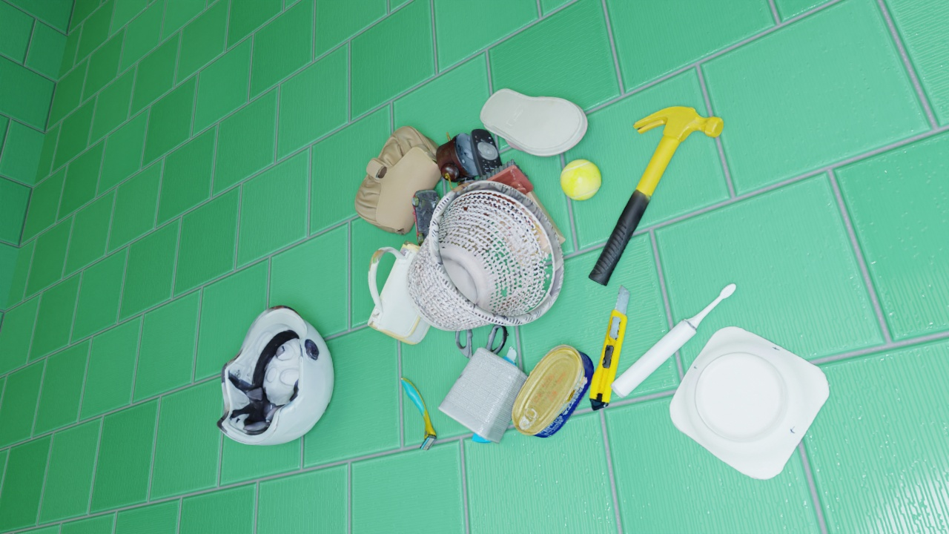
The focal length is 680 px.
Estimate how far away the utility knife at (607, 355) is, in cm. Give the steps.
Edge pixels: (624, 287), (596, 409)
True span across the view ≈ 18.6 cm
Span in pixels = √((624 - 596)² + (409 - 287)²) = 125 px
Distance = focal length · true span / span in pixels = 680 · 18.6 / 125 = 101.2 cm
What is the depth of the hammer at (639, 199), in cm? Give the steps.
Edge pixels: (716, 117), (592, 280)
True span across the view ≈ 31.4 cm
Span in pixels = √((716 - 592)² + (280 - 117)²) = 205 px
Distance = focal length · true span / span in pixels = 680 · 31.4 / 205 = 104.2 cm
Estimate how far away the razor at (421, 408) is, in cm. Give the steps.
Edge pixels: (406, 378), (427, 450)
True span across the view ≈ 12.8 cm
Span in pixels = √((427 - 406)² + (450 - 378)²) = 75 px
Distance = focal length · true span / span in pixels = 680 · 12.8 / 75 = 116.1 cm
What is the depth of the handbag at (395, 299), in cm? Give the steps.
Edge pixels: (389, 246), (401, 342)
True span across the view ≈ 16.5 cm
Span in pixels = √((401 - 389)² + (342 - 246)²) = 97 px
Distance = focal length · true span / span in pixels = 680 · 16.5 / 97 = 115.7 cm
